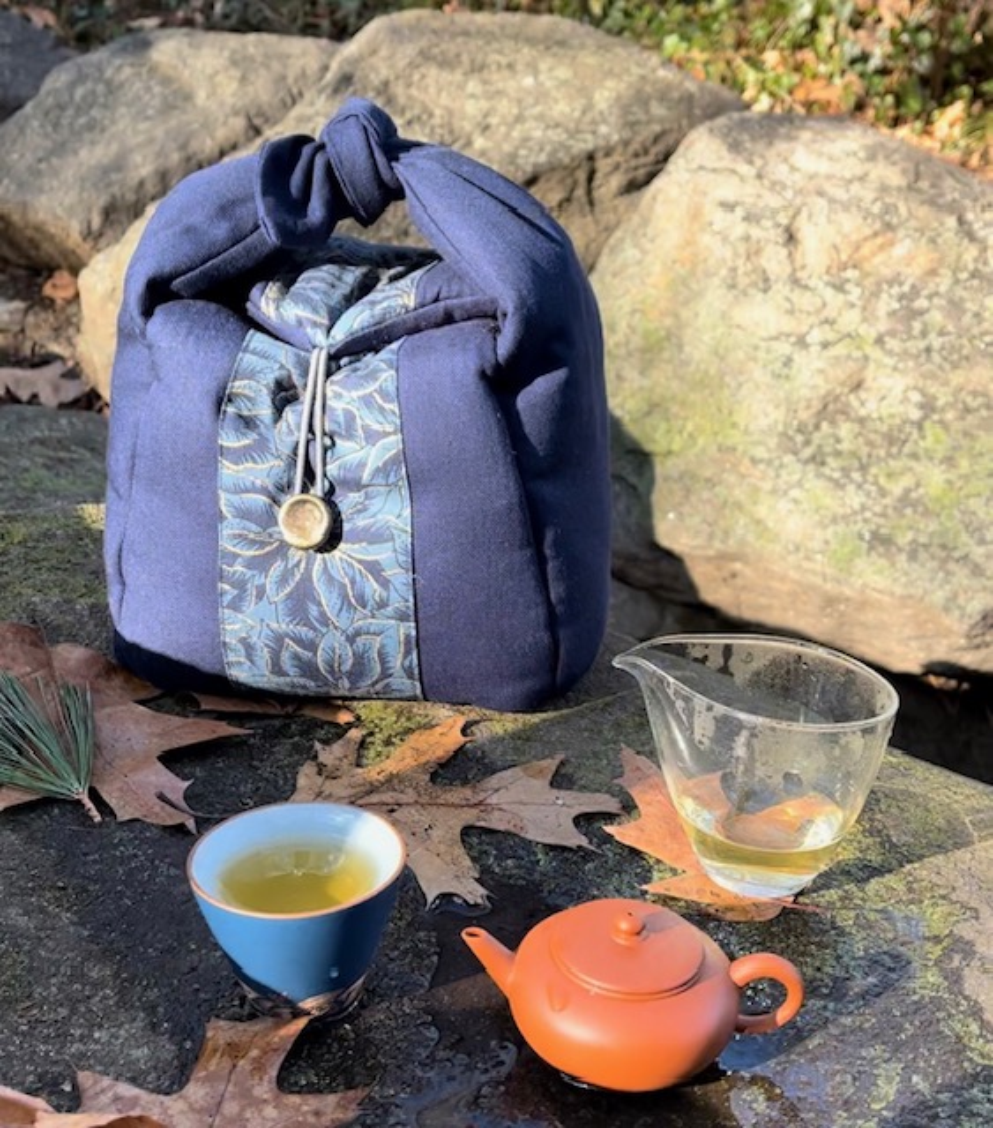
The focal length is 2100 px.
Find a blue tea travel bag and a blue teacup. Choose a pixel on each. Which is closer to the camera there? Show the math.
Blue tea travel bag: at (358, 432), depth ≈ 81.7 cm
Blue teacup: at (298, 901), depth ≈ 65.7 cm
Compare the depths: 65.7 < 81.7
Answer: blue teacup
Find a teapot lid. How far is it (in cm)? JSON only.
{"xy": [627, 947], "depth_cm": 63.9}
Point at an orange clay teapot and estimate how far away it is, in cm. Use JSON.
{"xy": [628, 994], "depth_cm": 62.8}
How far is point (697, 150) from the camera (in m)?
1.261
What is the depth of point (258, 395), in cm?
82.3
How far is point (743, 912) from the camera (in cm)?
73.4
